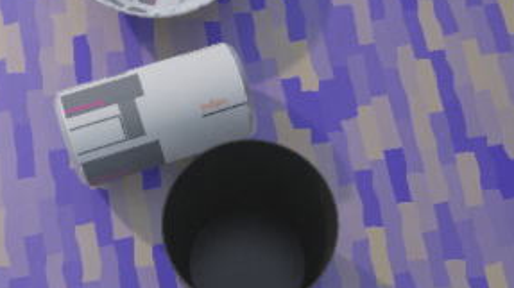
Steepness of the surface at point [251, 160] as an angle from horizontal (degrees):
89
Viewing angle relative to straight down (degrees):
20
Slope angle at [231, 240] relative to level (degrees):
0
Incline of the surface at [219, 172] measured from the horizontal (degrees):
88
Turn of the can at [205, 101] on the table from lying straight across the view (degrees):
19
